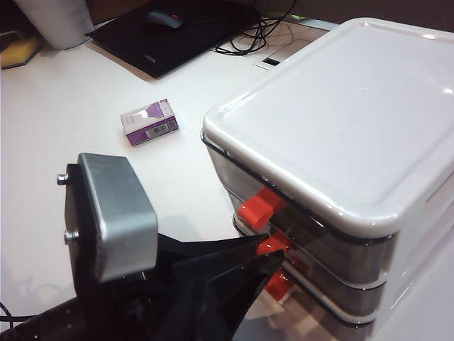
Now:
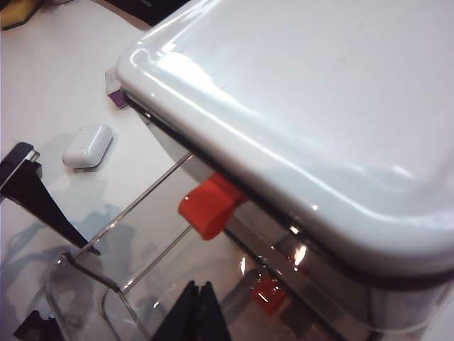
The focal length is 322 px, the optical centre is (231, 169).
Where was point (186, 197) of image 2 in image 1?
[243, 206]
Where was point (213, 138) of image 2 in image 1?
[273, 170]
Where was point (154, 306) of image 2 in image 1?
hidden
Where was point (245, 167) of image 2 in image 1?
[293, 184]
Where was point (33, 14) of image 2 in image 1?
[33, 57]
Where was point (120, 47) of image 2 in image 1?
[126, 94]
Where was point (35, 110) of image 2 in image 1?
[49, 145]
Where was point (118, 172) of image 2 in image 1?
hidden
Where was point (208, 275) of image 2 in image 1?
hidden
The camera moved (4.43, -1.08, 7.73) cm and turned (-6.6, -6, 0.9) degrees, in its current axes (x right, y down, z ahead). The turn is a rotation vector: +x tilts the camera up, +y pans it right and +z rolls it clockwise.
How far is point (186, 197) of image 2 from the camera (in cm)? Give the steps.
Same point in image 1: (243, 206)
Lens distortion: small
With the camera's turn undone = (243, 206) rotated by (6.6, 6, -0.9) degrees = (277, 168)
Shift in x = 277 − 186 = 91 px
Pixels from centre = 277 − 231 = 46 px
Depth = (focal length × move right − pixels from centre × move ahead) / shift = (322 × 4.43 − 46 × 7.73) / 91 = (1426.46 − 355.58) / 91 = 1070.88 / 91 = 11.8 cm
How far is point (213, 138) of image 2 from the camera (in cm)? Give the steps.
Same point in image 1: (273, 170)
Lens distortion: small
With the camera's turn undone = (273, 170) rotated by (6.6, 6, -0.9) degrees = (308, 131)
Shift in x = 308 − 213 = 95 px
Pixels from centre = 308 − 231 = 77 px
Depth = (focal length × move right − pixels from centre × move ahead) / shift = (322 × 4.43 − 77 × 7.73) / 95 = (1426.46 − 595.21) / 95 = 831.25 / 95 = 8.8 cm
